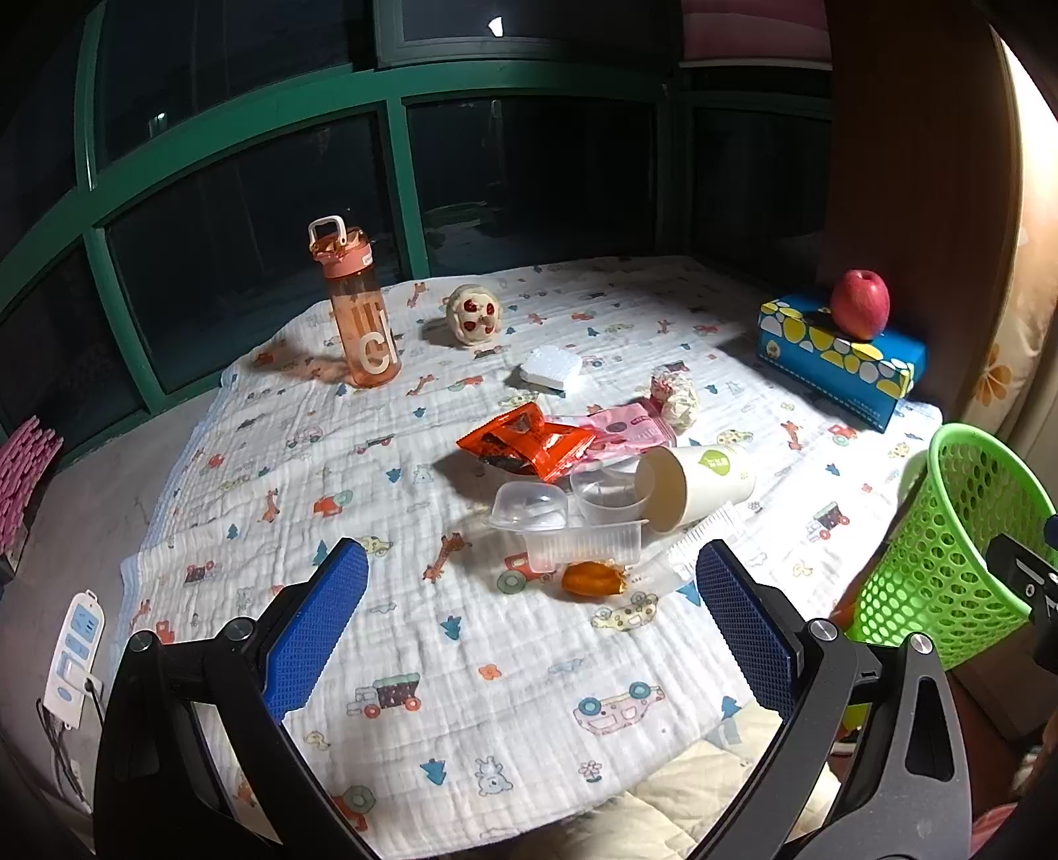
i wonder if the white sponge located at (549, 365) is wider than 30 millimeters yes
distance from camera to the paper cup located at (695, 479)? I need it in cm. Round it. The paper cup located at (695, 479) appears at a camera distance of 27 centimeters.
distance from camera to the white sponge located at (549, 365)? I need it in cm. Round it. Seen from the camera, the white sponge located at (549, 365) lies at a depth of 48 centimeters.
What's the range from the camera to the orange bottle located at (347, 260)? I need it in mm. From where the picture was taken, the orange bottle located at (347, 260) is about 419 millimeters away.
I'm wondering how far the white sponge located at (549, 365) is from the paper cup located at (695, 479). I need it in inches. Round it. The estimated distance from the white sponge located at (549, 365) to the paper cup located at (695, 479) is 10 inches.
